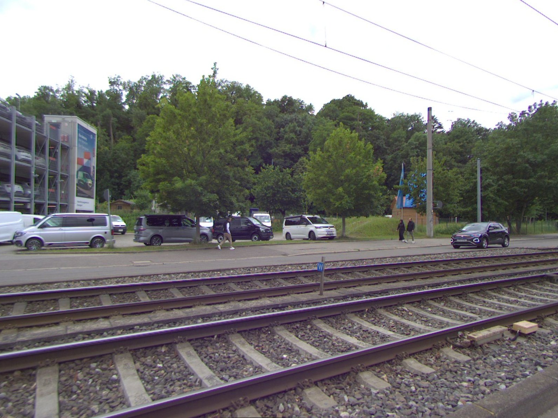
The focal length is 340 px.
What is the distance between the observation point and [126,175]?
7785 centimetres

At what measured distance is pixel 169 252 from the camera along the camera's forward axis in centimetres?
1582

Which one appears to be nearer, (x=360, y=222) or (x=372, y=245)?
(x=372, y=245)

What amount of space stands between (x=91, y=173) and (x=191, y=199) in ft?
85.2

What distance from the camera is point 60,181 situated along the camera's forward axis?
32995mm

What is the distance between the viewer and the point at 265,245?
19508 mm

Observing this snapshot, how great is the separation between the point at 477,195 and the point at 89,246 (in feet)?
120

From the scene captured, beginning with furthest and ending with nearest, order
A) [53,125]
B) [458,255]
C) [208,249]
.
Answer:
[53,125], [208,249], [458,255]

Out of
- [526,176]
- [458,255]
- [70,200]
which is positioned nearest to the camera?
[458,255]

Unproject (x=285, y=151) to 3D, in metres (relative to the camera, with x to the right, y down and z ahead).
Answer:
(1.38, -12.07, 75.48)

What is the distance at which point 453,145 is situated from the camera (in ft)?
261

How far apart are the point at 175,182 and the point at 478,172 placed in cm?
3471

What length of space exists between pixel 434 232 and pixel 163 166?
26970 millimetres

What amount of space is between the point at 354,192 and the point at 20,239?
2282cm

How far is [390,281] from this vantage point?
297 inches

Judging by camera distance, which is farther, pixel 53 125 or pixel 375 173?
pixel 53 125

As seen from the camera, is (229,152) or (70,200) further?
(70,200)

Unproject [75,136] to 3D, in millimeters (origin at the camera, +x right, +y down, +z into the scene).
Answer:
(-20507, -7051, 33585)

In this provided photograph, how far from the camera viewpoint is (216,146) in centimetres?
1866

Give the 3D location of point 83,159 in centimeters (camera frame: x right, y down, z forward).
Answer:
(-2085, -508, 3558)

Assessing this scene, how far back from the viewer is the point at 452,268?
32.9ft

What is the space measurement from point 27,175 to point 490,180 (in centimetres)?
4655

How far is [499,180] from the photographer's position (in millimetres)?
37644
